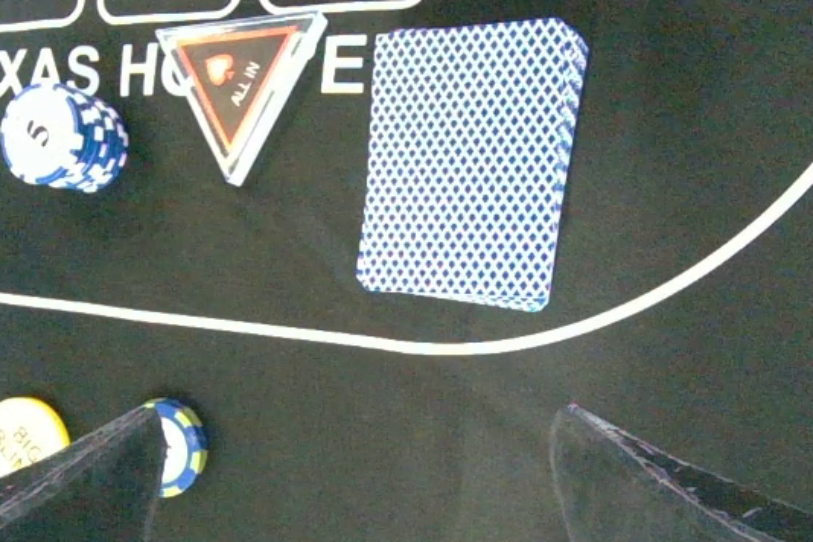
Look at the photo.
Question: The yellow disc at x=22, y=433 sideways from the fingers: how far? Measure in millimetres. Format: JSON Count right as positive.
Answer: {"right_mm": -154}

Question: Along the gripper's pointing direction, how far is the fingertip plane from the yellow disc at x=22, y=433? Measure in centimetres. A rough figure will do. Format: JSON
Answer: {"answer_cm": 8}

